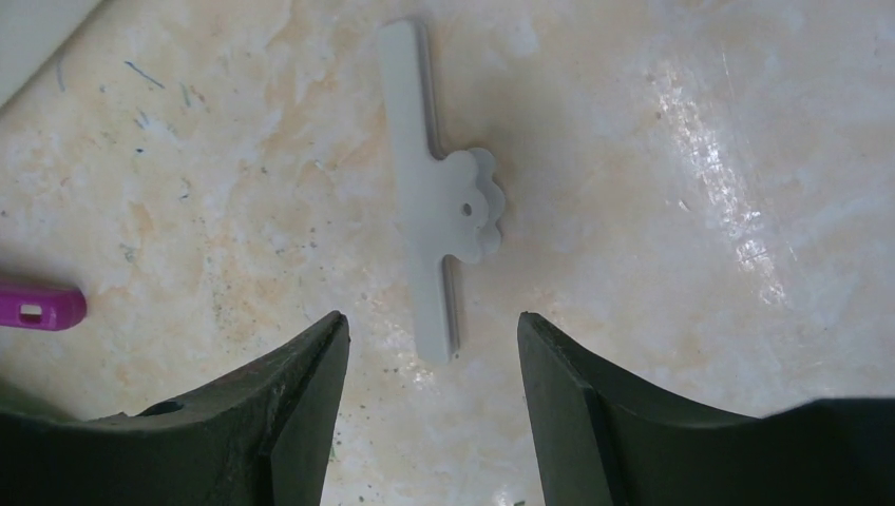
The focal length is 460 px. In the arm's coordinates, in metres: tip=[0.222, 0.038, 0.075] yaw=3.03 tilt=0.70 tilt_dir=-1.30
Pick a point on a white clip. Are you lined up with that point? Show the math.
White clip: pixel (452, 200)
Going straight down, the gripper lands at: (478, 271)
Gap right in the image: about -0.008 m
Gap up in the image: about 0.033 m
Image right, in the arm's axes = (cos(yaw), sin(yaw)) = (cos(3.03), sin(3.03)) = (-0.994, 0.111)
Image up, in the arm's axes = (-sin(yaw), cos(yaw)) = (-0.111, -0.994)
Move = gap right * image right + gap up * image up = -0.008 * (-0.994, 0.111) + 0.033 * (-0.111, -0.994) = (0.004, -0.034) m
New position = tip + move = (0.222, 0.038) + (0.004, -0.034) = (0.226, 0.004) m
Length of the move = sqrt(0.004^2 + (-0.034)^2) = 0.034 m
Lined up (within 0.02 m)? 0.034 >= 0.02, so no
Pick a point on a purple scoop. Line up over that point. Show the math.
Purple scoop: pixel (38, 308)
Going straight down, the gripper lands at: (478, 271)
Gap right in the image: about -0.261 m
Gap up in the image: about -0.039 m
Image right, in the arm's axes = (cos(yaw), sin(yaw)) = (cos(3.03), sin(3.03)) = (-0.994, 0.111)
Image up, in the arm's axes = (-sin(yaw), cos(yaw)) = (-0.111, -0.994)
Move = gap right * image right + gap up * image up = -0.261 * (-0.994, 0.111) + (-0.039) * (-0.111, -0.994) = (0.264, 0.010) m
New position = tip + move = (0.222, 0.038) + (0.264, 0.010) = (0.486, 0.048) m
Length of the move = sqrt(0.264^2 + 0.010^2) = 0.264 m
Already lined up (within 0.02 m)? 0.264 >= 0.02, so no
